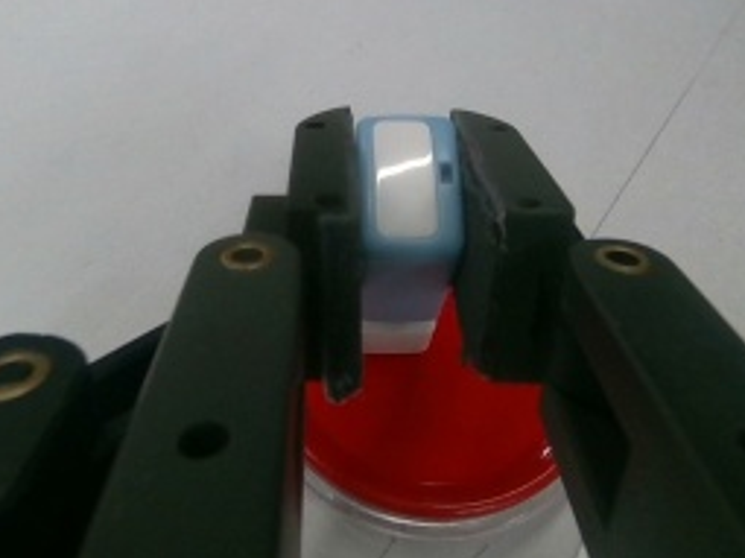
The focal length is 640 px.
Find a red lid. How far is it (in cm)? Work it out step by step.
Location: (430, 448)
Edge pixels: (380, 355), (479, 516)
Apparent size = sqrt((479 - 380)^2 + (516 - 355)^2) = 189 px
Real size ≈ 3.6 cm
Distance = focal length * real size / apparent size = 640 * 3.6 / 189 = 12.2 cm
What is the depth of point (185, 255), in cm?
15.6
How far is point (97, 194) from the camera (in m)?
0.16
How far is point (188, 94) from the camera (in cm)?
18.0
